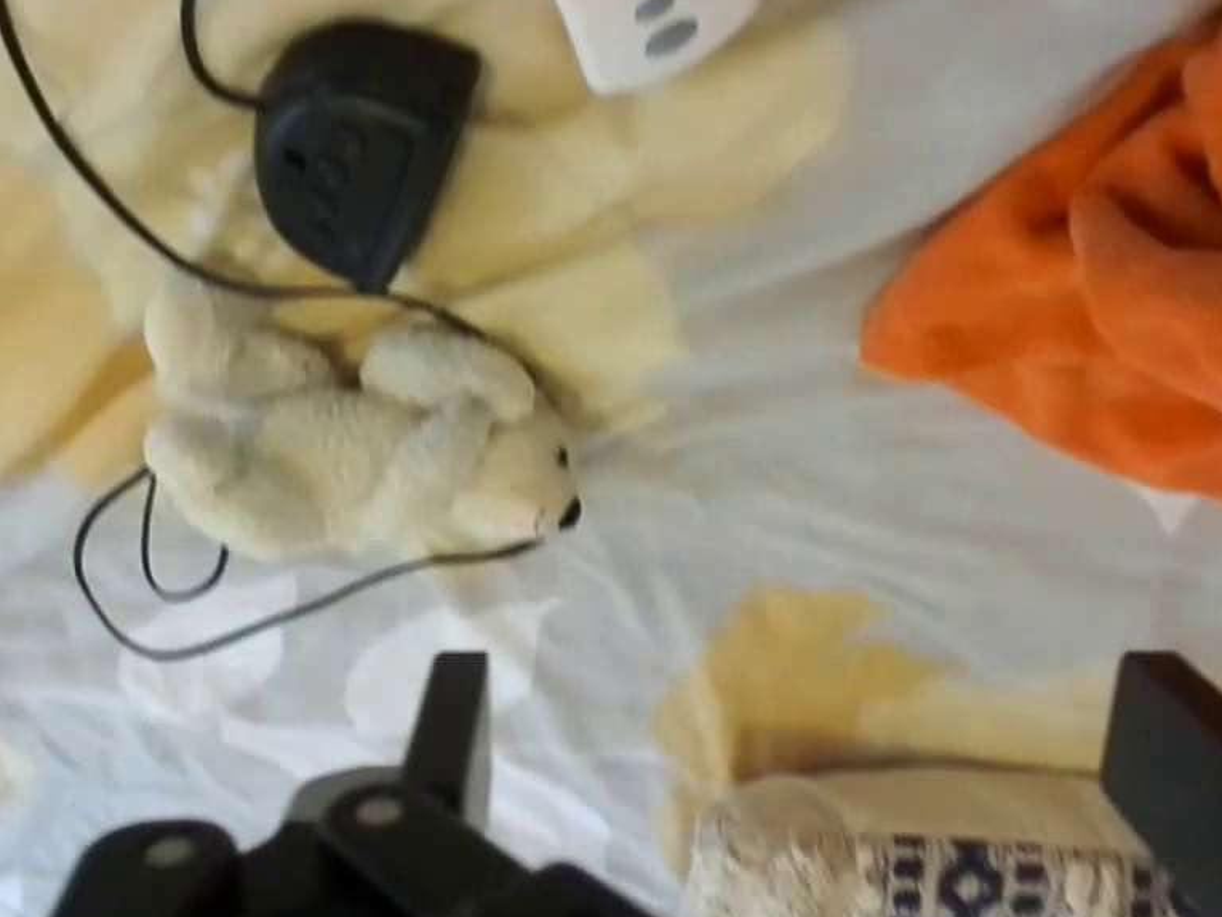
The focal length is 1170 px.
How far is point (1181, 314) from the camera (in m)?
0.308
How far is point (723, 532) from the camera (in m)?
0.561
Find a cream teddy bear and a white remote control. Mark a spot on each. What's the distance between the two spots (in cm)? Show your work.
Cream teddy bear: at (408, 461), depth ≈ 48.2 cm
White remote control: at (650, 37), depth ≈ 35.5 cm
Offset in the image plane ≈ 14.8 cm
Depth offset = 48.2 - 35.5 = 12.7 cm
Straight-line distance = √(offset in the image plane² + depth offset²) = √(14.8² + 12.7²) = 19.5 cm
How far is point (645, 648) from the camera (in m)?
0.632
